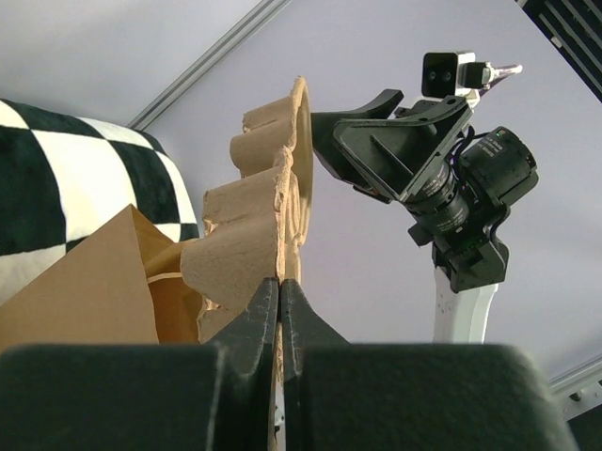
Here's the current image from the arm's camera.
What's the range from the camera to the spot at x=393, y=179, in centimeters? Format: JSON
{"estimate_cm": 33.7}
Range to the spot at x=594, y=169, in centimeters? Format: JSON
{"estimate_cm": 81.0}
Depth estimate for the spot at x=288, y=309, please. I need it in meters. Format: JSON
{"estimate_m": 0.106}
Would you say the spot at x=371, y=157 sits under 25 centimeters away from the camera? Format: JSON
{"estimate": false}
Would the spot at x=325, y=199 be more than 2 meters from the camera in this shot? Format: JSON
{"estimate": false}
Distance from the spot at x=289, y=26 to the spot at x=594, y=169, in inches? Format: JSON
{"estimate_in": 28.0}
